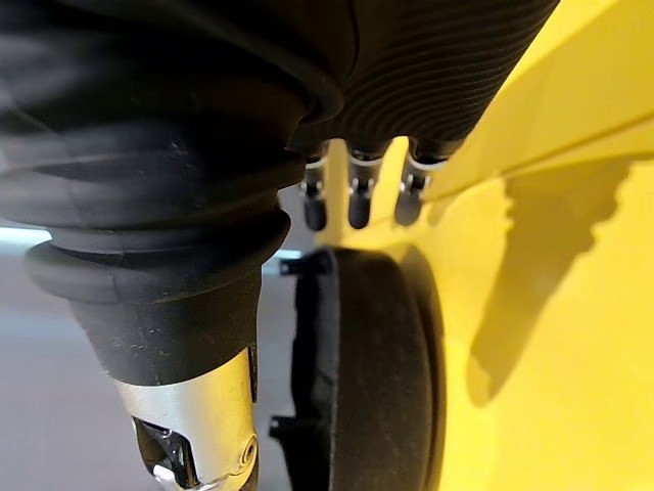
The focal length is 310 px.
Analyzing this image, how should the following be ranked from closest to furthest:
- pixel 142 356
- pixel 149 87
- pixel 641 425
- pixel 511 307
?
pixel 149 87 → pixel 142 356 → pixel 641 425 → pixel 511 307

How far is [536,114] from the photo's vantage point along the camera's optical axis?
0.130m

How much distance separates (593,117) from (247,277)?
0.437 ft

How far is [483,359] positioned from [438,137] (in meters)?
0.124

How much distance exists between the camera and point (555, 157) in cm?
12.2

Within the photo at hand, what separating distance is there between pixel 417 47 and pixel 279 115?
33 mm

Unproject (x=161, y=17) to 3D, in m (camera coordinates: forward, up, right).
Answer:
(0.035, 0.028, -0.018)

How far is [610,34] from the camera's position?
10.2cm

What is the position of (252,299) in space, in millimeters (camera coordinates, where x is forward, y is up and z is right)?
(69, -9, -15)

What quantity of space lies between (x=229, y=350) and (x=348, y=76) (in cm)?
6.7

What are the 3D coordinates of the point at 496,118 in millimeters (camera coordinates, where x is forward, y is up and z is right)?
(152, 69, 87)

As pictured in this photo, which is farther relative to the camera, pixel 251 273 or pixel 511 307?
pixel 511 307

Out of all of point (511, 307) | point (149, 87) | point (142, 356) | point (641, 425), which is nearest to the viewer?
point (149, 87)

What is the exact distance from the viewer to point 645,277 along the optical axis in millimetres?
93

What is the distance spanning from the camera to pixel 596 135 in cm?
10.8

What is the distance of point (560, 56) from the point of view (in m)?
0.121

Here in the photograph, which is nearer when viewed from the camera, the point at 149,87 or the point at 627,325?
the point at 149,87

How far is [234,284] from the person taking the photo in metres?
0.060

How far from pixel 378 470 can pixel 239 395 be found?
15.0cm

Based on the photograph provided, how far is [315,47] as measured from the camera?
0.051 m

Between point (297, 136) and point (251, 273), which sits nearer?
point (251, 273)

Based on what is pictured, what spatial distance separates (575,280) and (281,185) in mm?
117

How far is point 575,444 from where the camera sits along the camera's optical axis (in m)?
0.111
